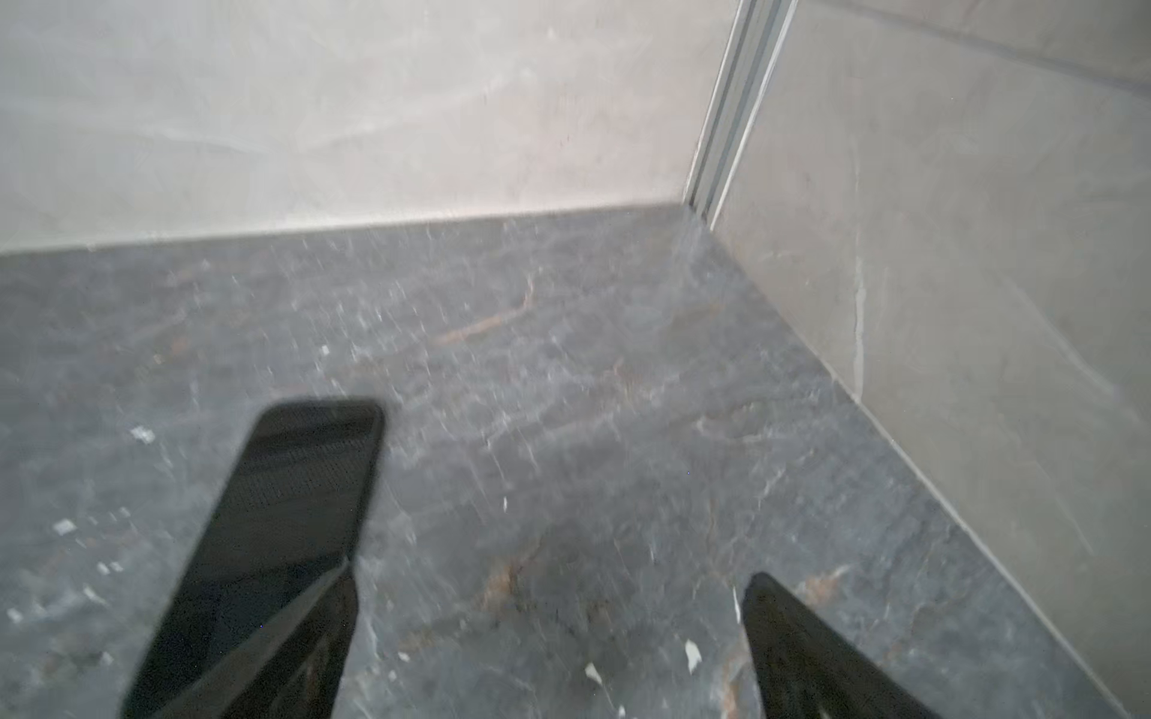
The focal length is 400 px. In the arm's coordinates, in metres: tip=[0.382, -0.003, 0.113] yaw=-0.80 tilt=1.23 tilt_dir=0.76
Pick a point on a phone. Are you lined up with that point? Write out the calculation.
Phone: at (282, 532)
Where the gripper would land if lowered vertically: (531, 678)
Offset right in the image ≈ -0.130 m
Offset up in the image ≈ 0.055 m
Image right, in the arm's axes = (cos(yaw), sin(yaw)) = (cos(-0.80), sin(-0.80)) = (0.697, -0.717)
Image up, in the arm's axes = (-sin(yaw), cos(yaw)) = (0.717, 0.697)
Move = offset right * image right + offset up * image up = -0.130 * (0.697, -0.717) + 0.055 * (0.717, 0.697) = (-0.051, 0.132) m
New position = tip + move = (0.382, -0.003) + (-0.051, 0.132) = (0.331, 0.129) m
Length of the move = sqrt((-0.051)^2 + 0.132^2) = 0.142 m
Lined up (within 0.02 m)? 0.142 >= 0.02, so no
